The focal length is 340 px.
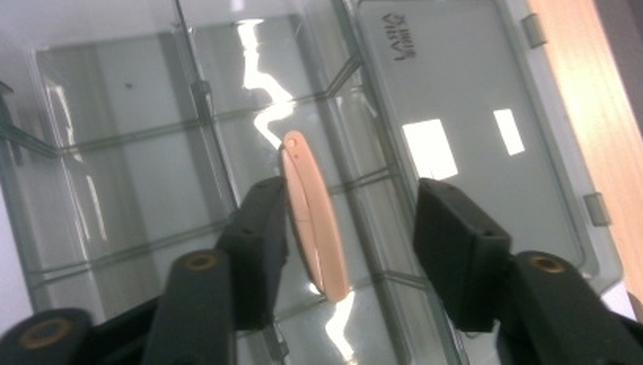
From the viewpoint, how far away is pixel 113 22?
0.154m

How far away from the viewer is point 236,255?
0.071m

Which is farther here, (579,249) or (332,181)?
(579,249)

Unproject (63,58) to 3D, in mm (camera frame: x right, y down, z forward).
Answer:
(-112, -54, 146)

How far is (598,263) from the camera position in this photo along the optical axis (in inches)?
7.83

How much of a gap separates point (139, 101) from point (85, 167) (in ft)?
0.118

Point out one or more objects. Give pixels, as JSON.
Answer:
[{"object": "clear box", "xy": [428, 140]}]

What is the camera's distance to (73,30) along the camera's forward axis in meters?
0.149

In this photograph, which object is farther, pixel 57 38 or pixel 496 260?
pixel 57 38

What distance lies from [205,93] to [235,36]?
33 mm

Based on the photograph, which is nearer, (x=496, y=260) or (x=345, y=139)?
(x=496, y=260)

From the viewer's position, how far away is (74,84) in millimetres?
146

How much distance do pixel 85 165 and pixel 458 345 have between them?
0.173m

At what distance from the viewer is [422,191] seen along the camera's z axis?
3.70 inches

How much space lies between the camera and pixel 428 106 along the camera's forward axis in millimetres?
184

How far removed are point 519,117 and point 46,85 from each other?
0.797ft

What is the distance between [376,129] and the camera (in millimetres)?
149

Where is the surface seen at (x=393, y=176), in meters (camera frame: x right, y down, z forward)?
(0.031, -0.002, 0.146)
